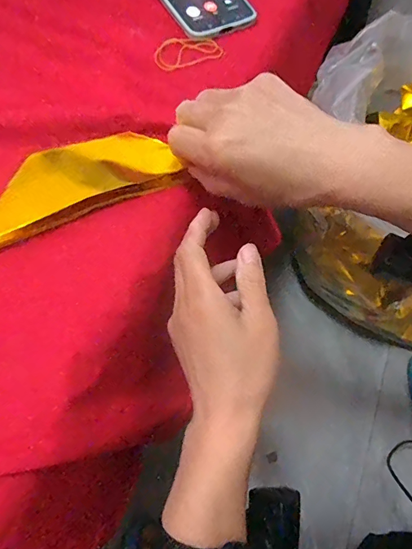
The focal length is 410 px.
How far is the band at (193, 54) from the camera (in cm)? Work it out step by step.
Edges: (153, 60), (216, 42)
Real size ~ 6.0 cm
Size in the image = sqrt((216 - 153)**2 + (60 - 42)**2) = 66 px
Depth = focal length * real size / size in the image = 410 * 6.0 / 66 = 37.3 cm
